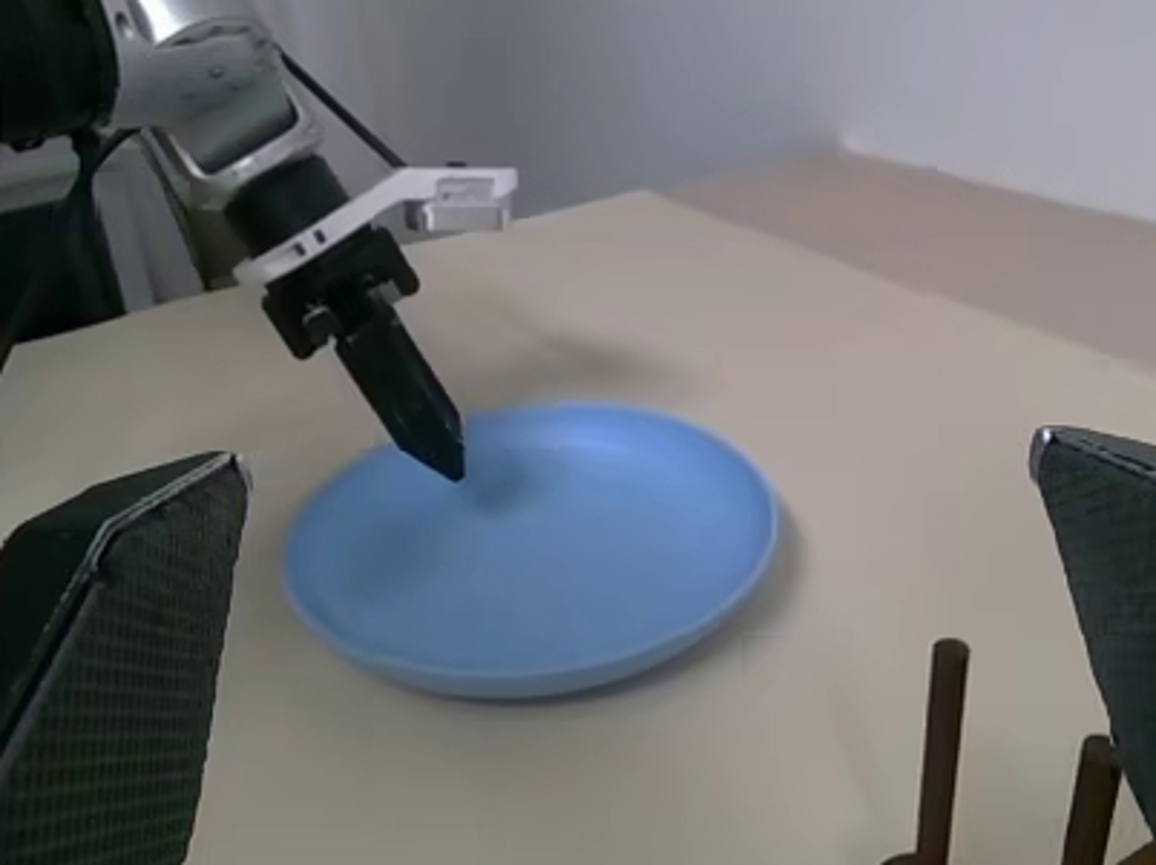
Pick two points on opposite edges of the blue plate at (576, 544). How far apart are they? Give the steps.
Actual size ≈ 18.6 cm
Endpoints: (293, 601), (775, 505)
Apparent size = √((775 − 293)² + (601 − 505)²) = 491 px
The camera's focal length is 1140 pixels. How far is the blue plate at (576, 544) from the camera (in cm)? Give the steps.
Distance from the camera = focal length × actual size ÷ apparent size = 1140 × 18.6 ÷ 491 = 43.2 cm
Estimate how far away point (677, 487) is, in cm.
48.3
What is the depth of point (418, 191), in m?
0.49
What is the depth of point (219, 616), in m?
0.10
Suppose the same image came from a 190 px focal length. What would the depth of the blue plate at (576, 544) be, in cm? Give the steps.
Distance from the camera = focal length × actual size ÷ apparent size = 190 × 18.6 ÷ 491 = 7.2 cm
